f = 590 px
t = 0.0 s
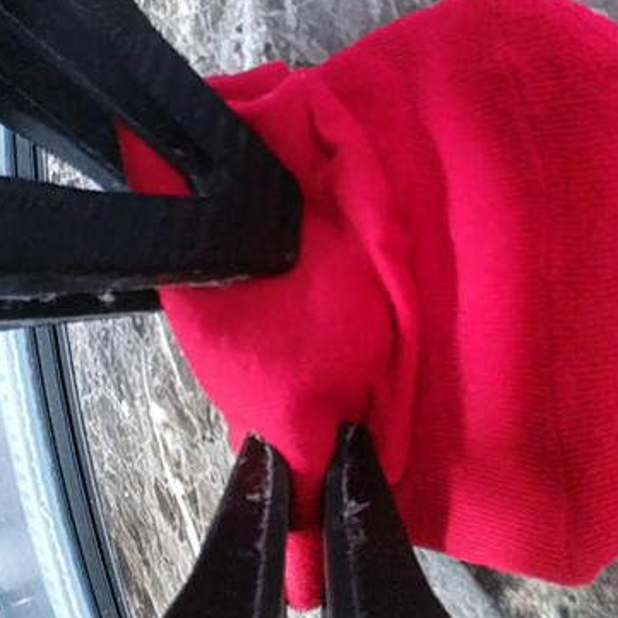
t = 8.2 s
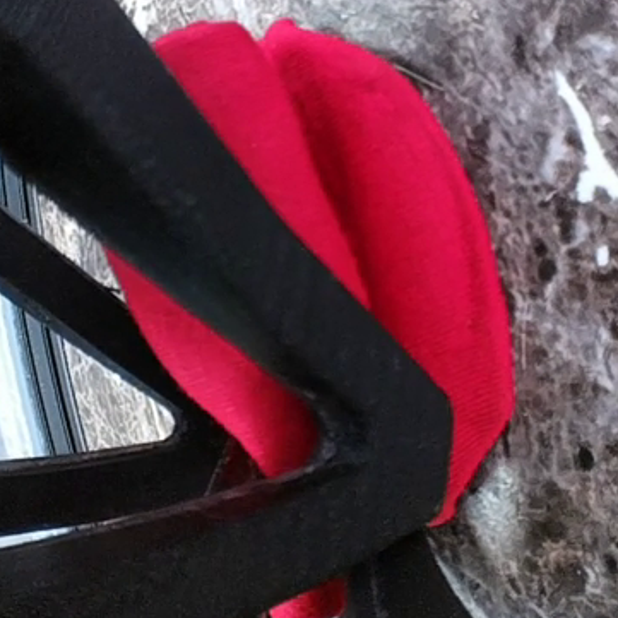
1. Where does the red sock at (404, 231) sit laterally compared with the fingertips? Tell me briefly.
Something like 0.4 inches right.
